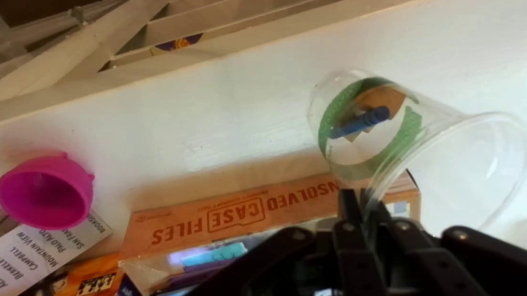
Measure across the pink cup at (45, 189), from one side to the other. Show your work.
True span ≈ 5.9 cm
Edges: (38, 157), (55, 230)
Apparent span = √((55 − 38)² + (230 − 157)²) = 75 px
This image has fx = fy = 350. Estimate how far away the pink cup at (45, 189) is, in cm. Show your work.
Depth = focal length × true span / apparent span = 350 × 5.9 / 75 = 27.5 cm
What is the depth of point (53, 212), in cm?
27.7
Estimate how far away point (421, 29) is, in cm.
25.2
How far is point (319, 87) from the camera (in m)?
0.257
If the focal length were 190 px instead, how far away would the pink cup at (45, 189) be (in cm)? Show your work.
Depth = focal length × true span / apparent span = 190 × 5.9 / 75 = 14.9 cm
